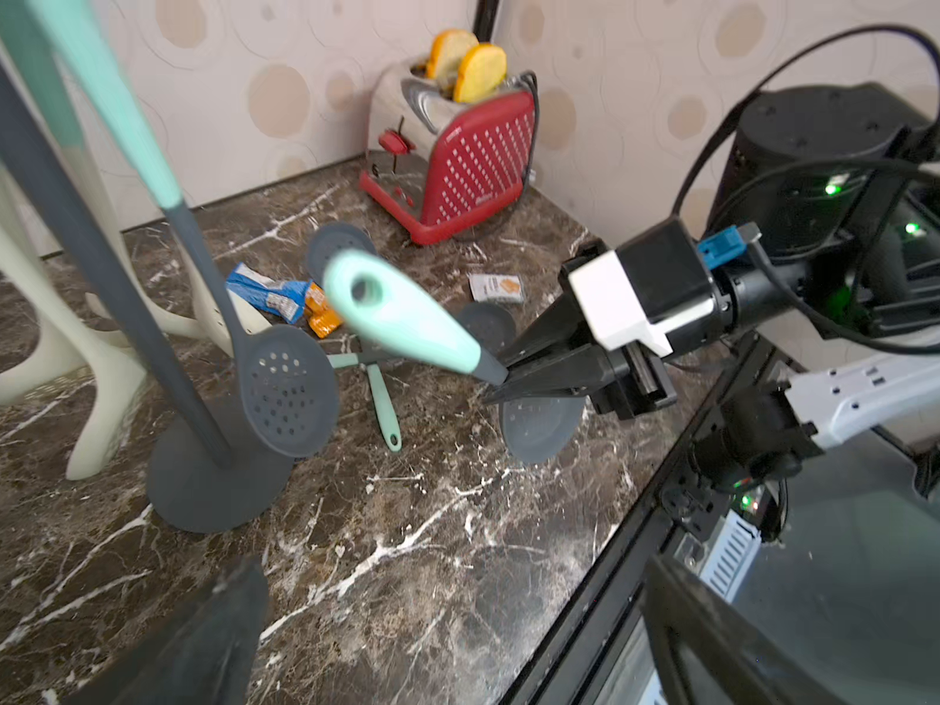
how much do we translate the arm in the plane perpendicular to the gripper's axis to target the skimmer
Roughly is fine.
Relative to where the gripper currently aims, the skimmer lies 0.01 meters left and 0.04 meters up.
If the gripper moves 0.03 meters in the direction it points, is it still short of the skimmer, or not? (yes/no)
Yes.
